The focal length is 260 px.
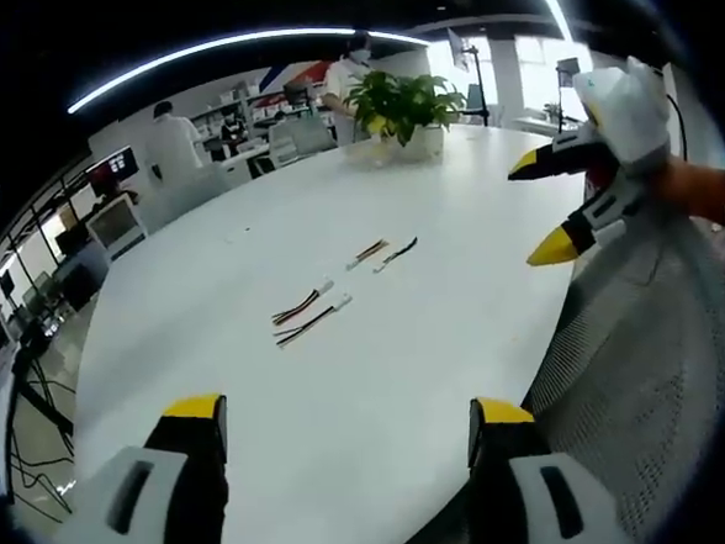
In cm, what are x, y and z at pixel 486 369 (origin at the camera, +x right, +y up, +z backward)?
(11.2, -8.6, -20.2)

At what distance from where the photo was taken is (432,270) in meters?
0.331

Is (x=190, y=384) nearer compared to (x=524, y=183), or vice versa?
(x=190, y=384)

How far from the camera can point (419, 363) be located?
223 millimetres

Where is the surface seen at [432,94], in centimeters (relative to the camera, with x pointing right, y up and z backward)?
(20.5, 51.3, -60.4)

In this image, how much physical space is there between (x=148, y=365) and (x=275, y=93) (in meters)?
6.020

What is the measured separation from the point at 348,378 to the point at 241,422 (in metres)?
0.113

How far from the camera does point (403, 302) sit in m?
0.292

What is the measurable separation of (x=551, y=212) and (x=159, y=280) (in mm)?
856

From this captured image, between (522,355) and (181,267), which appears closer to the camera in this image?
(522,355)

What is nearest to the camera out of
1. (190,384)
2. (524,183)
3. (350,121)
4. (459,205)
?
(190,384)

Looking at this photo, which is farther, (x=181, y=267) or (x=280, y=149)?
(x=280, y=149)

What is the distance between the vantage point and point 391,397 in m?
0.200

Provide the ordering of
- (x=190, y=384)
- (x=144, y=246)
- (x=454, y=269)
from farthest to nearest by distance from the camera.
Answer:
(x=144, y=246) > (x=454, y=269) > (x=190, y=384)

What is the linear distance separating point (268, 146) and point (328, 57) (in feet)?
13.064

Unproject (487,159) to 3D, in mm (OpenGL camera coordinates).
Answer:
(425, 380, -748)

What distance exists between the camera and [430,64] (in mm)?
4139

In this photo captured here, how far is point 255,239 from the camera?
0.512m

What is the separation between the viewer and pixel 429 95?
610 mm

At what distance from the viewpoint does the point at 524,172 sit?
0.769 feet

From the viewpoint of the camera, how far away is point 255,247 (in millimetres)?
484

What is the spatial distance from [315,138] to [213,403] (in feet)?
8.440

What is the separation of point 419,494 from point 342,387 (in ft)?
0.384
